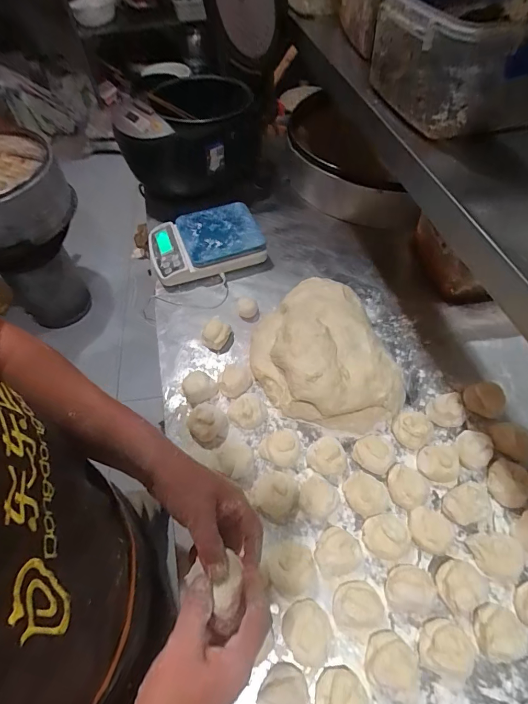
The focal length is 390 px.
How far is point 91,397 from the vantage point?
0.380 meters

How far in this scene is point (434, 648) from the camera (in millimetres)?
405

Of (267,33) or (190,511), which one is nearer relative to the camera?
(190,511)

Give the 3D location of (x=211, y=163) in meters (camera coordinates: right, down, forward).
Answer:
(-0.107, -0.386, 0.791)

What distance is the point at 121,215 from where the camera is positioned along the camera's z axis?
2073mm

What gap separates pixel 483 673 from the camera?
0.415 m

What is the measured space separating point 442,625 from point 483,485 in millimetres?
186

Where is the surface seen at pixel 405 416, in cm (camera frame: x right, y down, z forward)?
(20.7, 9.4, 56.3)

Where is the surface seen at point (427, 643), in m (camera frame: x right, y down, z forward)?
(0.177, 0.315, 0.416)

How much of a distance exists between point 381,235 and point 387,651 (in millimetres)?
694

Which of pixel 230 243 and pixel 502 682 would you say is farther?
pixel 230 243

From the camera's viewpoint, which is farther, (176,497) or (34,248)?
(34,248)

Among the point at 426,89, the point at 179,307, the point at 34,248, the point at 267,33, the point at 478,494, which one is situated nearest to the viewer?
the point at 426,89

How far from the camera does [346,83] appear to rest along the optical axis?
0.583m

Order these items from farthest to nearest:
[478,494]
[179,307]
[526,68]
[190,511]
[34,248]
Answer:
1. [34,248]
2. [179,307]
3. [478,494]
4. [526,68]
5. [190,511]

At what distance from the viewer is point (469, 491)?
19.52 inches

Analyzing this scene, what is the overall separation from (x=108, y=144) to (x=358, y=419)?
1.761 meters

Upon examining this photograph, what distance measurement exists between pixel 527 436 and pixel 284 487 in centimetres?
33.9

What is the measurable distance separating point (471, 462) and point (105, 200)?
2100mm

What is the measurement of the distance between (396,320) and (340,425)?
242mm

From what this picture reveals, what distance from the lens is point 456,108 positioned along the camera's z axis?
0.419 meters

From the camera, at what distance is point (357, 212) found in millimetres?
811

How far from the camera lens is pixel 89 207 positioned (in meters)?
2.022
